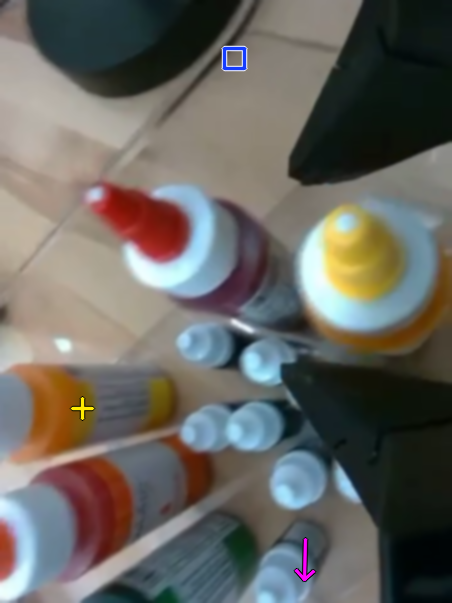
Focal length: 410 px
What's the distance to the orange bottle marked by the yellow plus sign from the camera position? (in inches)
About 5.8 inches
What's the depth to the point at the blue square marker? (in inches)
About 8.7 inches
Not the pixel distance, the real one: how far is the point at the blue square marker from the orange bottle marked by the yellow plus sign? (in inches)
About 7.7 inches
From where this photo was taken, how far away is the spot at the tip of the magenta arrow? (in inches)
About 5.3 inches
